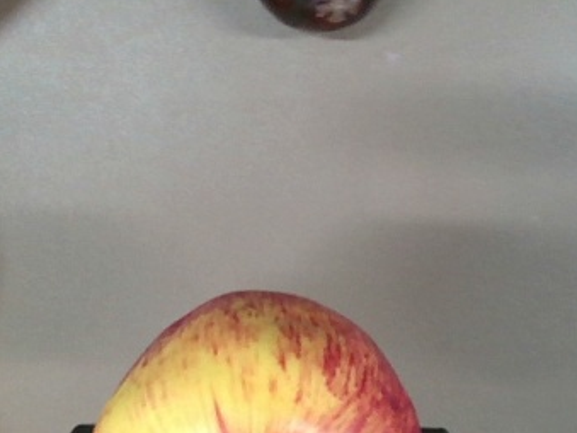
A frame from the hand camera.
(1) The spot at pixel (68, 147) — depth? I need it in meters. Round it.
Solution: 0.31 m
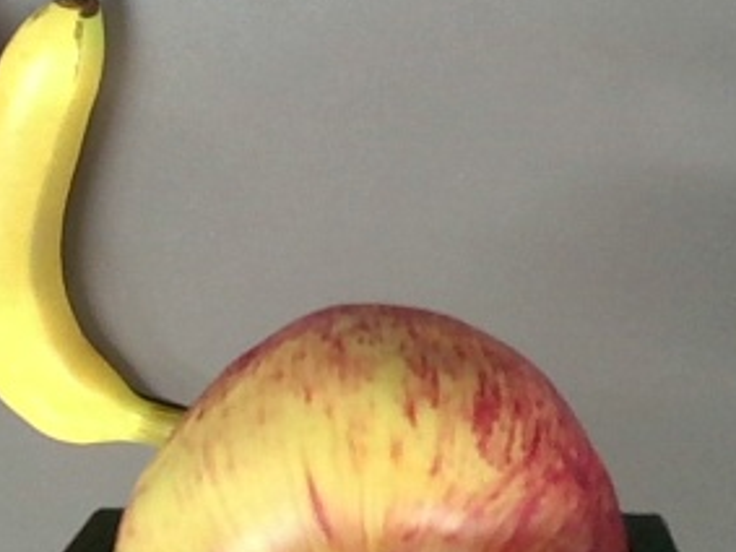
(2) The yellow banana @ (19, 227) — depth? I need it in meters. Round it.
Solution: 0.40 m
